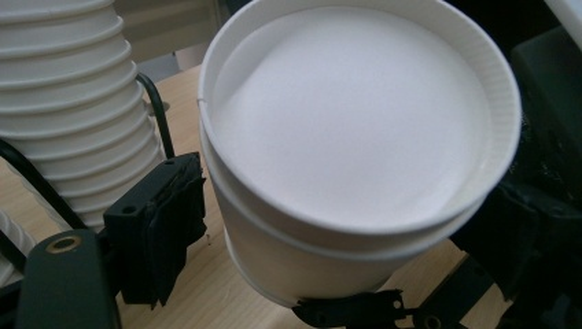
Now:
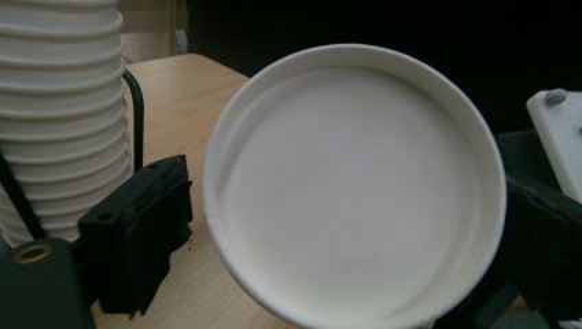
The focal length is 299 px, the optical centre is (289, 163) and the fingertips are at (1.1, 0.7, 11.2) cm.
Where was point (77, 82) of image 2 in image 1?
[87, 93]
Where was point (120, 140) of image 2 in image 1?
[148, 144]
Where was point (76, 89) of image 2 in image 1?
[87, 101]
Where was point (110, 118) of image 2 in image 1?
[132, 123]
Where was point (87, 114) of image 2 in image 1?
[106, 122]
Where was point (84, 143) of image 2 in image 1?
[111, 152]
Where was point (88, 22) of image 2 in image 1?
[84, 30]
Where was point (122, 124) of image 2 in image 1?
[148, 127]
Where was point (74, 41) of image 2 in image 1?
[73, 52]
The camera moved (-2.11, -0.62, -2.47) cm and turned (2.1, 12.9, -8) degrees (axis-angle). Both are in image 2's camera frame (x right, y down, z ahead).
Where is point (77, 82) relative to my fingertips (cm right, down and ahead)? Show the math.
In image 1: (87, 93)
Lens distortion: small
With the camera's turn undone = (87, 93) rotated by (-2.1, -12.9, 8) degrees = (-13, 53)
Disparity in x = -13 − 77 = -90 px
Pixels from centre = -13 − 289 = -302 px
Depth = (focal length × move right − pixels from centre × move ahead) / disparity = (299 × (-2.11) − (-302) × (-2.47)) / (-90) = (-630.89 − 745.94) / (-90) = -1376.83 / (-90) = 15.3 cm
Right of the camera ≈ -11.0 cm
Down from the camera ≈ -4.2 cm
From the fingertips = (right, down, depth) − fingertips = (-11.0, -4.2, 15.3) − (1.1, 0.7, 11.2) = (-12.1, -4.9, 4.1) cm
Between the fingers? no
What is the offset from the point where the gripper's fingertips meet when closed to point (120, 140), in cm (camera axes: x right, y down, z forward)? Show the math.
In image 1: (148, 144)
Lens distortion: small
With the camera's turn undone = (148, 144) rotated by (-2.1, -12.9, 8) degrees = (59, 126)
Disparity in x = 59 − 120 = -61 px
Pixels from centre = 59 − 289 = -230 px
Depth = (focal length × move right − pixels from centre × move ahead) / disparity = (299 × (-2.11) − (-230) × (-2.47)) / (-61) = (-630.89 − 568.1) / (-61) = -1198.99 / (-61) = 19.7 cm
Right of the camera ≈ -11.3 cm
Down from the camera ≈ -1.6 cm
From the fingertips = (right, down, depth) − fingertips = (-11.3, -1.6, 19.7) − (1.1, 0.7, 11.2) = (-12.4, -2.3, 8.5) cm
Between the fingers? no
